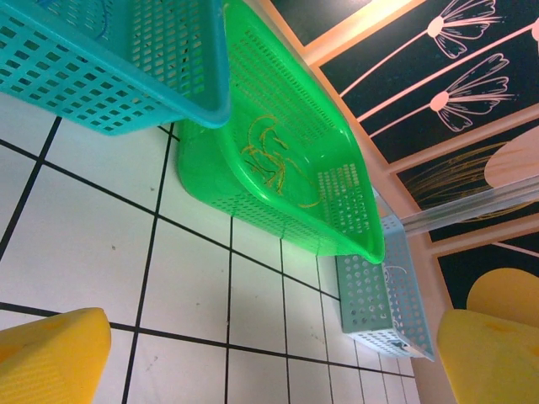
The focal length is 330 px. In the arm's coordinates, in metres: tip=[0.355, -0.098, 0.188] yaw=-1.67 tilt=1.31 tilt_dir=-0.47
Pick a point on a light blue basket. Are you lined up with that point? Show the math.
Light blue basket: pixel (382, 313)
Going straight down, the gripper lands at: (2, 388)
Offset right in the picture ≈ 0.410 m
Offset up in the picture ≈ 0.143 m
Picture right, in the arm's axes = (cos(yaw), sin(yaw)) = (cos(-1.67), sin(-1.67)) = (-0.099, -0.995)
Picture up, in the arm's axes = (-sin(yaw), cos(yaw)) = (0.995, -0.099)
Move = offset right · picture right + offset up · picture up = 0.410 · (-0.099, -0.995) + 0.143 · (0.995, -0.099) = (0.102, -0.422) m
New position = tip + move = (0.355, -0.098) + (0.102, -0.422) = (0.457, -0.520) m
Length of the move = √(0.102² + (-0.422)²) = 0.434 m
Lined up (within 0.02 m)? 0.434 ≥ 0.02, so no
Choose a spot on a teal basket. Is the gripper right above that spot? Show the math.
Teal basket: pixel (116, 66)
Going straight down, the gripper lands at: (2, 388)
Offset right in the picture ≈ -0.050 m, after correcting for the viewing angle (in raw pixels, the point is right of the landing spot)
Offset up in the picture ≈ 0.139 m
Picture right, in the arm's axes = (cos(yaw), sin(yaw)) = (cos(-1.67), sin(-1.67)) = (-0.099, -0.995)
Picture up, in the arm's axes = (-sin(yaw), cos(yaw)) = (0.995, -0.099)
Move = offset right · picture right + offset up · picture up = -0.050 · (-0.099, -0.995) + 0.139 · (0.995, -0.099) = (0.143, 0.036) m
New position = tip + move = (0.355, -0.098) + (0.143, 0.036) = (0.498, -0.062) m
Length of the move = √(0.143² + 0.036²) = 0.147 m
Lined up (within 0.02 m)? 0.147 ≥ 0.02, so no
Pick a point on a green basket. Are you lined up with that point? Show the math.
Green basket: pixel (283, 168)
Going straight down, the gripper lands at: (2, 388)
Offset right in the picture ≈ 0.236 m
Offset up in the picture ≈ 0.332 m
Picture right, in the arm's axes = (cos(yaw), sin(yaw)) = (cos(-1.67), sin(-1.67)) = (-0.099, -0.995)
Picture up, in the arm's axes = (-sin(yaw), cos(yaw)) = (0.995, -0.099)
Move = offset right · picture right + offset up · picture up = 0.236 · (-0.099, -0.995) + 0.332 · (0.995, -0.099) = (0.307, -0.268) m
New position = tip + move = (0.355, -0.098) + (0.307, -0.268) = (0.662, -0.366) m
Length of the move = √(0.307² + (-0.268)²) = 0.408 m
Lined up (within 0.02 m)? 0.408 ≥ 0.02, so no
